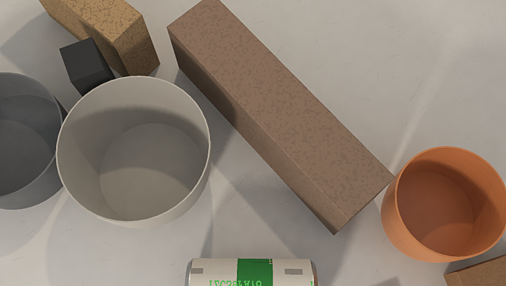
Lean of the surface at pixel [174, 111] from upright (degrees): 11
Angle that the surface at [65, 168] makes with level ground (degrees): 88
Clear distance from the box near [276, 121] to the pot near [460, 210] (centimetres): 0.5
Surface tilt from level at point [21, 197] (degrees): 89
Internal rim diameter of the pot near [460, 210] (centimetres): 10.3
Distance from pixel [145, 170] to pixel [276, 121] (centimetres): 16.8
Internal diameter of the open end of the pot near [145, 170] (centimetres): 14.0
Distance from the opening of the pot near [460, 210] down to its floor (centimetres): 7.4
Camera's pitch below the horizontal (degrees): 72
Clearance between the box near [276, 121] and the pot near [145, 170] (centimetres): 3.0
